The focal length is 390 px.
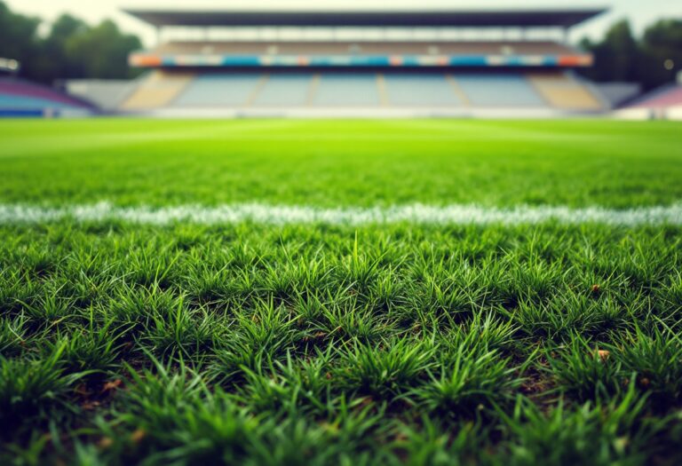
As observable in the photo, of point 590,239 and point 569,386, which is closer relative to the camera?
point 569,386

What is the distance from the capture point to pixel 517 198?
2.77 metres

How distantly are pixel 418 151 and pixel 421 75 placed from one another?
3619 cm

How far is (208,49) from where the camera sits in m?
38.6

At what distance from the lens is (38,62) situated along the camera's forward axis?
1613 inches

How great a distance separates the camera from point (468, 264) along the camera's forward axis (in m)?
1.41

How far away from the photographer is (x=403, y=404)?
31.6 inches

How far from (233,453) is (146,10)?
42.6 m

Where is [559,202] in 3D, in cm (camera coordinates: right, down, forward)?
(148, -20, 264)

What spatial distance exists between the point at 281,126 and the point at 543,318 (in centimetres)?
1626

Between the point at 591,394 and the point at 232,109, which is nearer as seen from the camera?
the point at 591,394

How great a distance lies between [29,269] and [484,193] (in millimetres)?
2733

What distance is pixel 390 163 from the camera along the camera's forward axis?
195 inches

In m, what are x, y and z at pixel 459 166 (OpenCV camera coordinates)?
(1.41, -0.79, 4.67)

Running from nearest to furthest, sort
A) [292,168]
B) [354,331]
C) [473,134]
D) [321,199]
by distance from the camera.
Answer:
[354,331]
[321,199]
[292,168]
[473,134]

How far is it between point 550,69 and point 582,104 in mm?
7287

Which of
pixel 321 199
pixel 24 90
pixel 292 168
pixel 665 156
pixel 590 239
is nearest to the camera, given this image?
pixel 590 239

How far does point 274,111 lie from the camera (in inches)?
1294

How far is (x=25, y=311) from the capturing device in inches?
44.1

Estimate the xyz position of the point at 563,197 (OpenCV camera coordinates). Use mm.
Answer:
(1593, -254, 2805)

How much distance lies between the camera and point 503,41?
3922 centimetres

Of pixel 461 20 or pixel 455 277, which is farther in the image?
pixel 461 20

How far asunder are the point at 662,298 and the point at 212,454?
4.19ft
